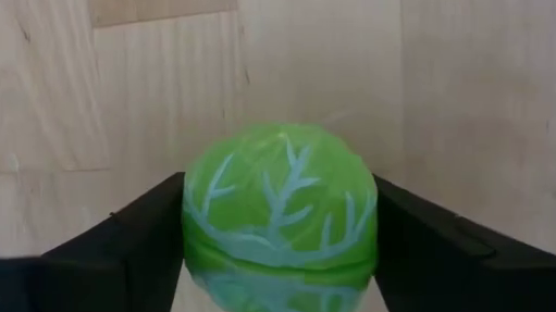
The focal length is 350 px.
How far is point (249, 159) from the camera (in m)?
0.078
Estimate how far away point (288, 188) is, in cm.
7.4
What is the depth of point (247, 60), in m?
0.110
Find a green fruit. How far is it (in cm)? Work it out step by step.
Location: (279, 206)
Endpoints: (183, 221), (377, 221)
Apparent size = 377 - 183 = 194 px
Actual size ≈ 4.5 cm
Distance = focal length · actual size / apparent size = 350 · 4.5 / 194 = 8.1 cm
